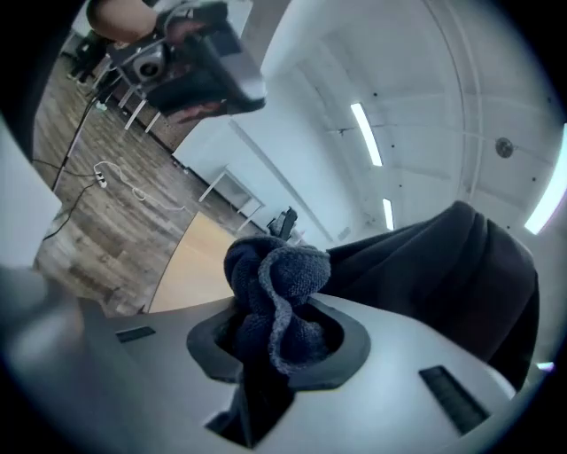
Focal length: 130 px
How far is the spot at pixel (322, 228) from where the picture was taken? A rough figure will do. 446 cm
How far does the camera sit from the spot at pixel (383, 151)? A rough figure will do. 225 cm
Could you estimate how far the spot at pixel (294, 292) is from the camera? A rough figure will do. 7 cm
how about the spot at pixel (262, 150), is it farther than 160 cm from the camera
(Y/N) Y
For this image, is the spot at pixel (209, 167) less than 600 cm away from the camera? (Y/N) Y
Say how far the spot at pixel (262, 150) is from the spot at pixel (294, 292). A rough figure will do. 327 cm
